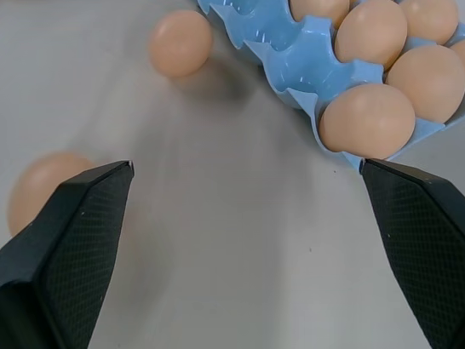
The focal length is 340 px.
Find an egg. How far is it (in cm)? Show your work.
Location: (368, 123)
Endpoints: (324, 111), (413, 128)
Size in the image = √((413 - 324)² + (128 - 111)²) = 91 px
True size ≈ 4.4 cm
Depth = focal length × true size / size in the image = 340 × 4.4 / 91 = 16.4 cm
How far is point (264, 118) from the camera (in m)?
0.21
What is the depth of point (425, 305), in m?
0.07
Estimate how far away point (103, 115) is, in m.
0.20
